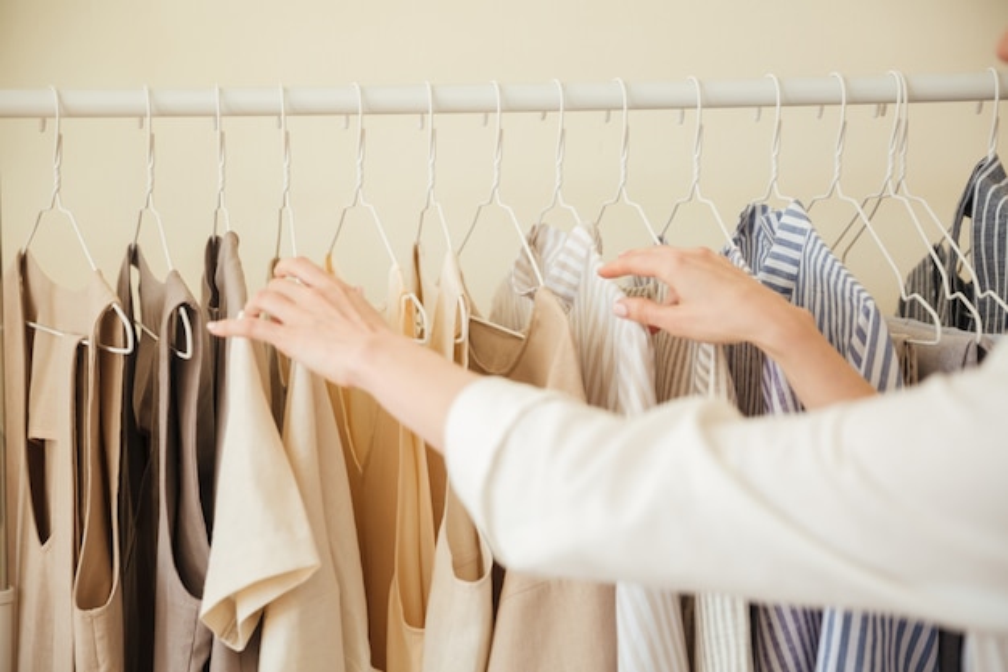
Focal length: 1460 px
Q1. nearer the camera? pixel x=615, y=495 or the white hanger located at x=161, y=236
A1. pixel x=615, y=495

Q2. nearer the camera? pixel x=243, y=485 or pixel x=635, y=29
A2. pixel x=243, y=485

Q3. Estimate how far from the lens pixel x=400, y=369 is. Give it in millimeters.
A3. 1028

Q4. Tell me the distance between the white hanger located at x=161, y=236 and pixel x=400, y=369. Give it in millimeters.
A4. 395

